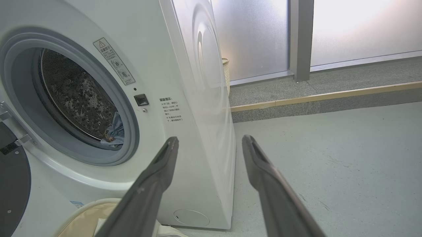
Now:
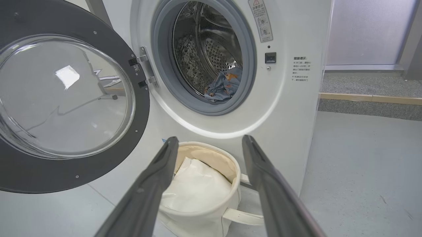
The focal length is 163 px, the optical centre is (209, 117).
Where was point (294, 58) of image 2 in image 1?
[160, 99]
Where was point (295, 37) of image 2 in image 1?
[153, 79]
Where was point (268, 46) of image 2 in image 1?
[134, 89]
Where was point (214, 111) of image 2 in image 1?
[113, 160]
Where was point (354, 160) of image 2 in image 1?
[272, 164]
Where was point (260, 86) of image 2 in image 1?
[145, 128]
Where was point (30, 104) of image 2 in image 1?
out of view
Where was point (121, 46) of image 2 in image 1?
out of view
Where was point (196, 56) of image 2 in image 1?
[97, 93]
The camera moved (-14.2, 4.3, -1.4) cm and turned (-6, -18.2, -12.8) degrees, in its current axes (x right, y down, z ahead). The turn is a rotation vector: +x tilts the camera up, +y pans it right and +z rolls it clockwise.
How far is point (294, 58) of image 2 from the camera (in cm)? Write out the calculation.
Same point in image 1: (160, 99)
Lens distortion: small
Without the rotation = (160, 99) rotated by (6, 18.2, 12.8) degrees = (219, 78)
Shift in x = 219 - 294 = -75 px
Pixels from centre = 219 - 209 = 10 px
Depth = (focal length × move right - pixels from centre × move ahead) / shift = (163 × (-14.2) - 10 × (-1.4)) / (-75) = (-2314.6 - (-14)) / (-75) = -2300.6 / (-75) = 30.7 cm
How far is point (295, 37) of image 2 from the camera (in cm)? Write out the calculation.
Same point in image 1: (153, 79)
Lens distortion: small
Without the rotation = (153, 79) rotated by (6, 18.2, 12.8) degrees = (217, 57)
Shift in x = 217 - 295 = -78 px
Pixels from centre = 217 - 209 = 8 px
Depth = (focal length × move right - pixels from centre × move ahead) / shift = (163 × (-14.2) - 8 × (-1.4)) / (-78) = (-2314.6 - (-11.2)) / (-78) = -2303.4 / (-78) = 29.5 cm
